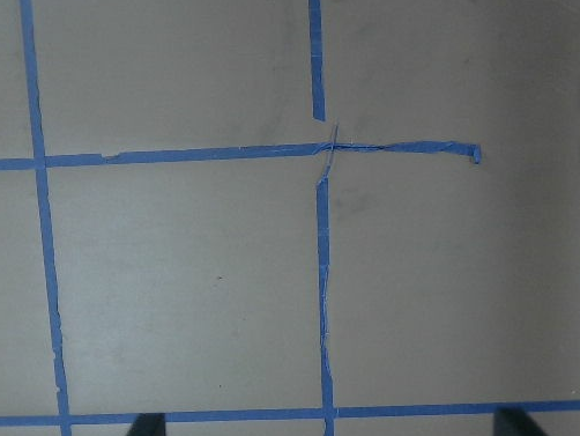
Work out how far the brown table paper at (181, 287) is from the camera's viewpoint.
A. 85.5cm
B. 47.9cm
B
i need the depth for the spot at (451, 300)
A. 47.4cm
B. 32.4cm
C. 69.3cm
A
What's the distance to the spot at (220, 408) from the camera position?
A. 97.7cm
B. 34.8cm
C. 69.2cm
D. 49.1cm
D
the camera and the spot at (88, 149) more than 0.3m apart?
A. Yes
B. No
A
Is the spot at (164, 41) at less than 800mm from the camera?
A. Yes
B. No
A
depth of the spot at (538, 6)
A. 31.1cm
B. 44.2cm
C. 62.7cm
B
